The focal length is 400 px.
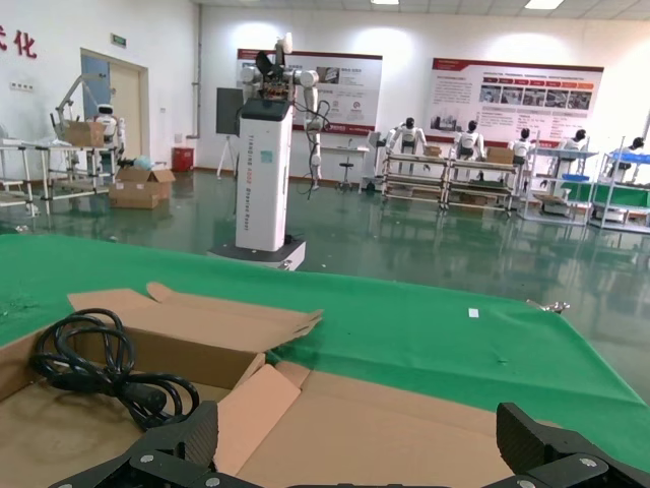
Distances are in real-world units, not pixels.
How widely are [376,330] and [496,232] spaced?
14.993ft

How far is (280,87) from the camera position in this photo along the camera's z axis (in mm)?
2534

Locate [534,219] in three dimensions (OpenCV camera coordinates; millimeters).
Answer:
(2909, -382, 5548)

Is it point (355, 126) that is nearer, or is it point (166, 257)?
point (166, 257)

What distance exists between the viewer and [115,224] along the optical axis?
397.7cm

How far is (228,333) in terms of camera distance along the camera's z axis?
0.517m

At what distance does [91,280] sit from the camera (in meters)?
0.715

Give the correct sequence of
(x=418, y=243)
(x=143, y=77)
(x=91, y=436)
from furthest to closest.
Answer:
(x=143, y=77) → (x=418, y=243) → (x=91, y=436)

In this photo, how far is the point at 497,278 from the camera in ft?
10.811

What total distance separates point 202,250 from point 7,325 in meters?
2.976

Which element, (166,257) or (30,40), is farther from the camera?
(30,40)

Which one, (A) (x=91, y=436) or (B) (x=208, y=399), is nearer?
(A) (x=91, y=436)

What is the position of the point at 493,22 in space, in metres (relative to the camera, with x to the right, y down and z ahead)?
(2.474, -3.332, 5.873)

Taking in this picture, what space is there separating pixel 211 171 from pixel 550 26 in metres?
5.834

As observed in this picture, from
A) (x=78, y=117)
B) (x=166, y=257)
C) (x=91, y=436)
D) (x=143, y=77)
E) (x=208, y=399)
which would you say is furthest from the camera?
(x=143, y=77)

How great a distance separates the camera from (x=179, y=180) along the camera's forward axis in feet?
20.944

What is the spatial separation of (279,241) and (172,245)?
132.9 cm

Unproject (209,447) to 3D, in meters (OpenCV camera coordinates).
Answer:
(-0.042, 0.071, 0.140)

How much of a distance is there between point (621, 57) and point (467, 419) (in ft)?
23.666

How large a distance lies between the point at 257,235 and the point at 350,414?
7.509 ft

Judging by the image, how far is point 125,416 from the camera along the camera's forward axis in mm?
388

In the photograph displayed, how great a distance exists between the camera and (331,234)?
4.207 m

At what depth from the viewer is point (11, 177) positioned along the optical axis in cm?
430.4
